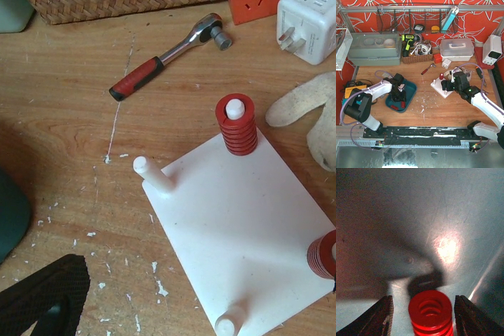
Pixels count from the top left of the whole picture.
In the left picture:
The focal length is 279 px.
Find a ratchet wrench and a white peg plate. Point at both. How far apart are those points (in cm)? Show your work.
Ratchet wrench: pixel (168, 57), depth: about 31.3 cm
White peg plate: pixel (233, 215), depth: about 23.3 cm
Gap in the image plane: about 17.7 cm
Depth gap = 31.3 - 23.3 = 8.0 cm
Total distance = sqrt(gap in the image plane^2 + depth gap^2) = sqrt(17.7^2 + 8.0^2) = 19.4 cm
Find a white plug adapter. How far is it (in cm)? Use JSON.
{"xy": [317, 25], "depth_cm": 24.2}
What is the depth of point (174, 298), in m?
0.233
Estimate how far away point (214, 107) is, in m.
0.294
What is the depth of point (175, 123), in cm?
29.6
